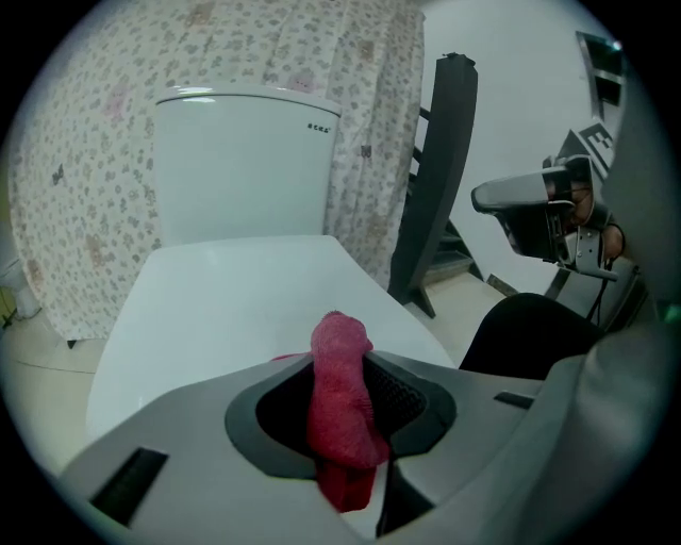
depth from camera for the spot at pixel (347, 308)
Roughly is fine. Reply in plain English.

I'd say 8 inches.

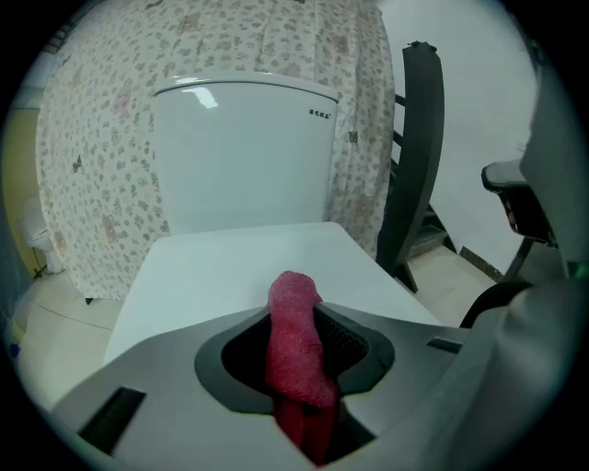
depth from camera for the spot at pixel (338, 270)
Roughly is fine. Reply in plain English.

I'd say 7 inches.

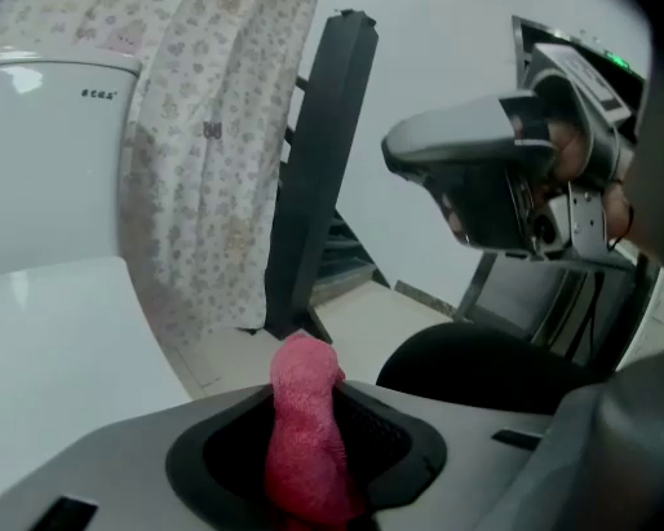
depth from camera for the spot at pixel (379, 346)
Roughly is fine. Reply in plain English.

I'd say 41 inches.

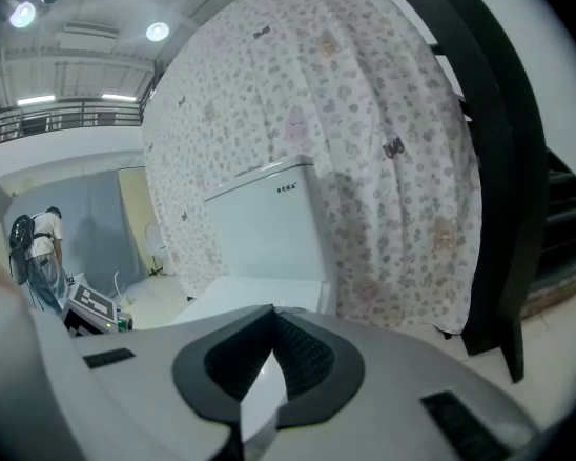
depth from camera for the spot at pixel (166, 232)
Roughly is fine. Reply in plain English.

I'd say 45 inches.

